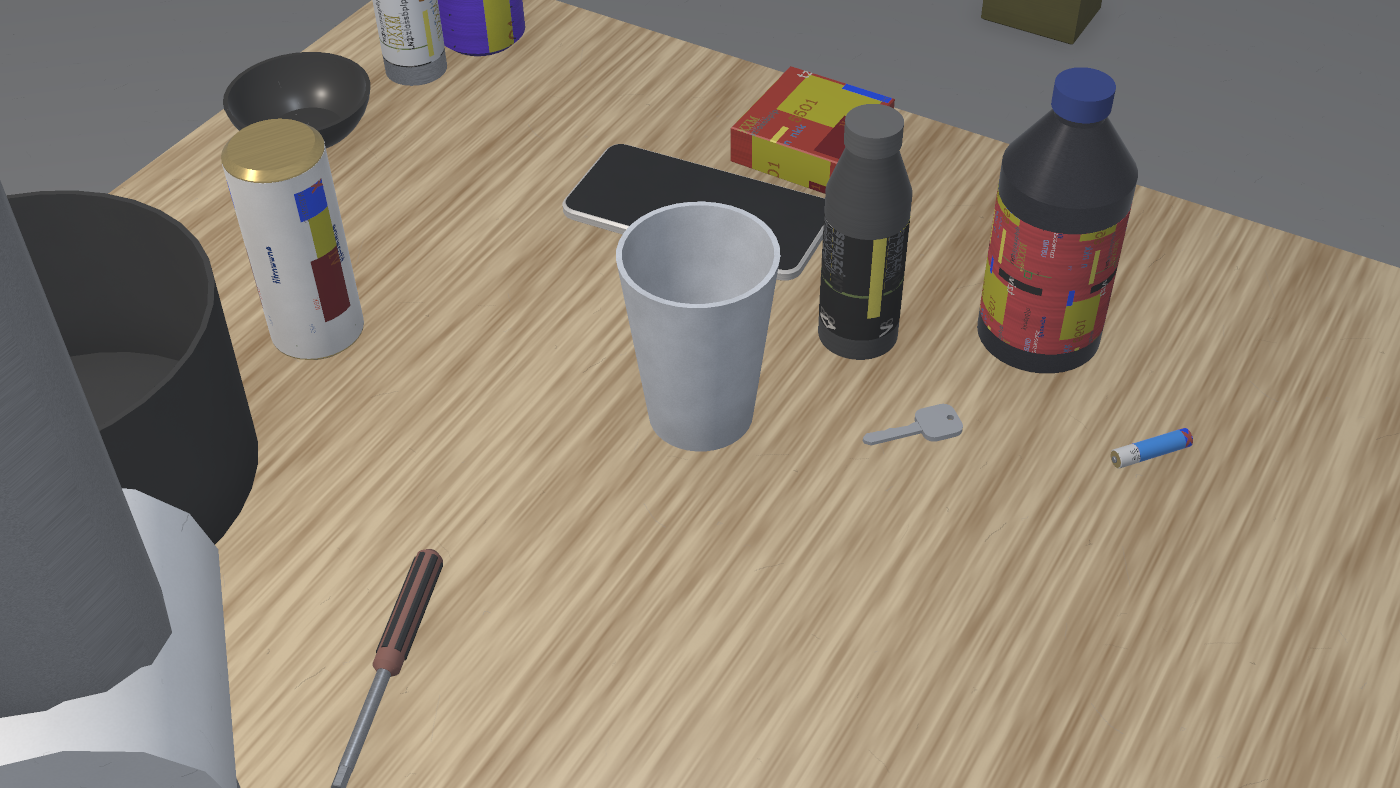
When you look at this photo, can you tell me which of the two, the bowl @ column 301, row 93 or the key @ column 923, row 424, is positioned farther away from the camera that took it? Answer: bowl
When you look at this photo, can you tell me which of the two, the cup @ column 699, row 341 or point column 1116, row 119, is positioned farther away from the camera that took it? Answer: point column 1116, row 119
When you look at this photo, can you tell me which of the two, point column 144, row 361 or point column 672, row 321, is positioned farther away from the camera that took it? Answer: point column 144, row 361
When you look at this photo, can you tell me which of the two, the battery @ column 1151, row 448 or point column 192, row 733, is positioned farther away from the camera that took it? Answer: battery @ column 1151, row 448
I want to know how far point column 313, row 227 is from the camera. [centimeters] Number only. Answer: 83.4
